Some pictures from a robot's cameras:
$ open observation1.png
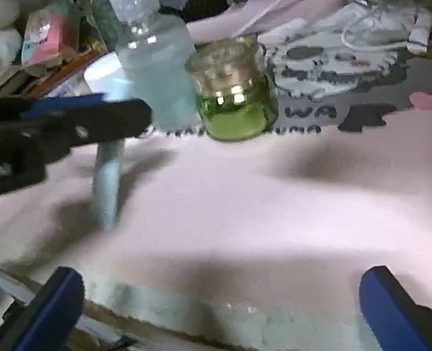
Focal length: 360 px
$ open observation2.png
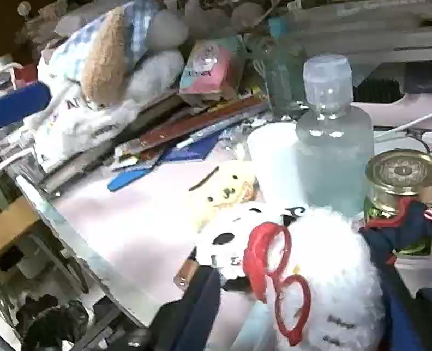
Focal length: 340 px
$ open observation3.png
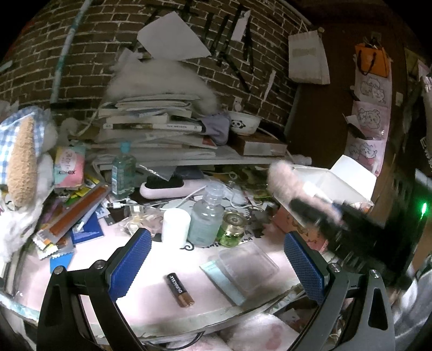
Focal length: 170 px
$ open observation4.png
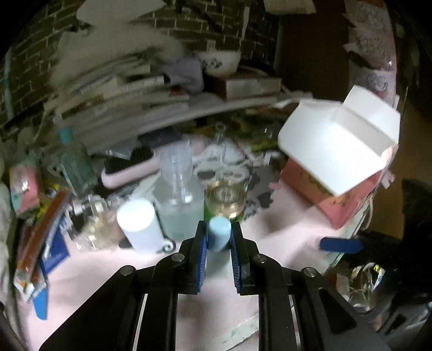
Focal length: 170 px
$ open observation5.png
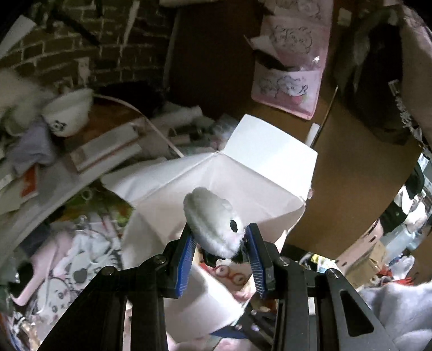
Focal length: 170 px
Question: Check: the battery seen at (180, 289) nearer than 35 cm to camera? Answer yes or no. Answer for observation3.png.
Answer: yes

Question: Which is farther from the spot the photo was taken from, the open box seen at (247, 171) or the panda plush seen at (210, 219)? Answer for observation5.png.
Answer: It's the open box.

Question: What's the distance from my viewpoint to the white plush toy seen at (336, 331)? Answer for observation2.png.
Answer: Approximately 8.5 cm.

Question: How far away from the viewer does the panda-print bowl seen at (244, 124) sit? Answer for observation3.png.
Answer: Its depth is about 45.5 cm.

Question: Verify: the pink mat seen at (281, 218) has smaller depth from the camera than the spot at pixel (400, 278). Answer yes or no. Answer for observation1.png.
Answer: no

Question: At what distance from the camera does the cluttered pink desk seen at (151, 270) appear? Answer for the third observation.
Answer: Maybe 19.0 cm.

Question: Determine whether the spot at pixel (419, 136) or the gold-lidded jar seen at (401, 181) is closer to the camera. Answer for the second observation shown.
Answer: The gold-lidded jar seen at (401, 181) is nearer the lens.

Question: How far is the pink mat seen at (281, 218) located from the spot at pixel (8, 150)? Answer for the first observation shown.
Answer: Roughly 11.6 cm.

